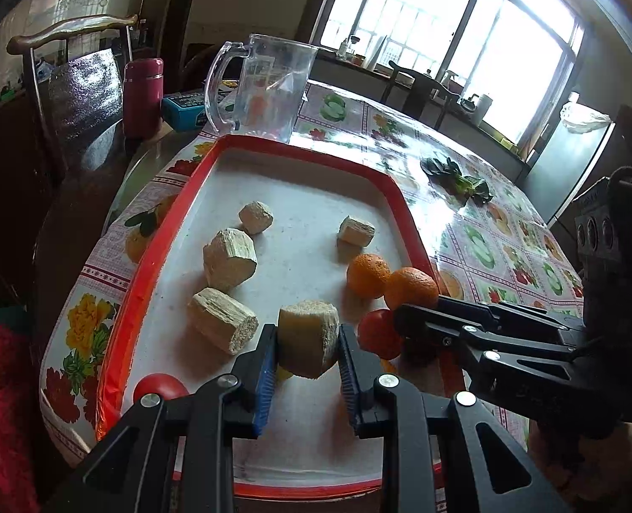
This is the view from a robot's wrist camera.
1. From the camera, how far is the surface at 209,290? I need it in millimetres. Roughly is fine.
137
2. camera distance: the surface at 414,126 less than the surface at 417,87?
yep
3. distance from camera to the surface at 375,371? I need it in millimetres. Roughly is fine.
85
